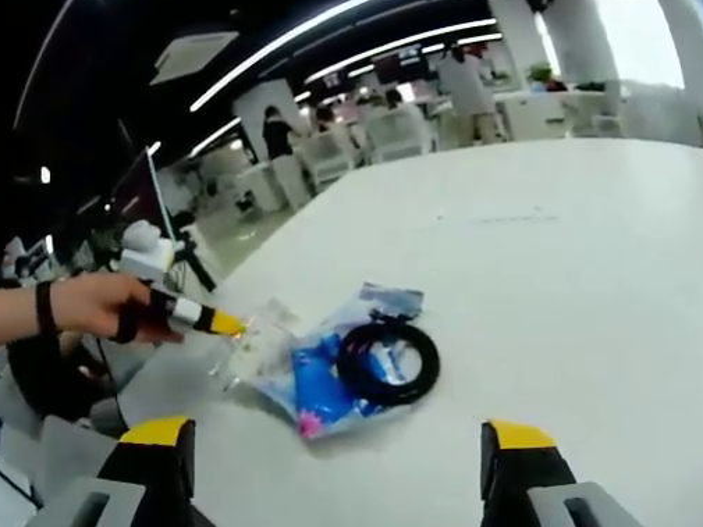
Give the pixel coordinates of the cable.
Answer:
[387, 360]

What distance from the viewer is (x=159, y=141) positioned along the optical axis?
404.6 centimetres

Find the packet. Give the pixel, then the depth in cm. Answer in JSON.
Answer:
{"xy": [326, 374], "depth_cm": 30.3}

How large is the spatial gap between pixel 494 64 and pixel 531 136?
8.339ft

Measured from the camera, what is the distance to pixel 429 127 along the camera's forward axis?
102.06 inches

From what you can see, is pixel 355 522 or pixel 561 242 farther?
pixel 561 242

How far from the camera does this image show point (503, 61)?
3761mm

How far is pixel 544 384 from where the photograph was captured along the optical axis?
0.707 ft

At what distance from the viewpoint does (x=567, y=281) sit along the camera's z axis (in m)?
0.305

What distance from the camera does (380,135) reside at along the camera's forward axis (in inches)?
105.66

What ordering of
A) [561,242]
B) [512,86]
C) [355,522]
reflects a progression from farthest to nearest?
[512,86] > [561,242] > [355,522]

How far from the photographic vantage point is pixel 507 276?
1.178ft

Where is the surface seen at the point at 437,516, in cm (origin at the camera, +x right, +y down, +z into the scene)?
(7.1, 18.9, 15.6)

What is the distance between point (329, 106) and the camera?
3.111 m

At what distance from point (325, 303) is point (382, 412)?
0.242 metres

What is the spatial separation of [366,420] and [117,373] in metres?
1.409

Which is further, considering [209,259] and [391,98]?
[391,98]

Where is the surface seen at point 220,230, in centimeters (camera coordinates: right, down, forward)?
(-208.4, -56.3, 441.0)

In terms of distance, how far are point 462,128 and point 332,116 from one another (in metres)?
1.432
